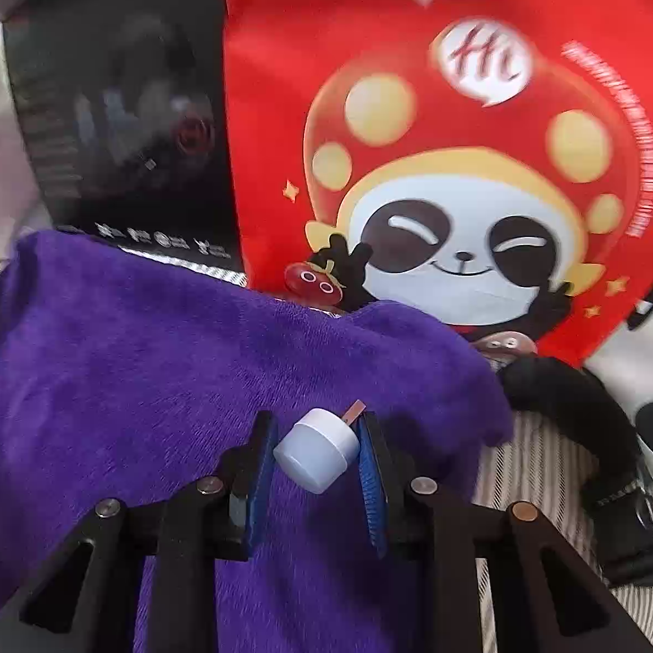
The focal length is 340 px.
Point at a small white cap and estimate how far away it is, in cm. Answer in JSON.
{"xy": [320, 444], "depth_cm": 10.3}
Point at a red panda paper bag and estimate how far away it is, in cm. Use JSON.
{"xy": [491, 147], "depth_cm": 10.0}
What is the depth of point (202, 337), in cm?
17.4
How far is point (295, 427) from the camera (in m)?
0.109
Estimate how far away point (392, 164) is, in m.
0.120
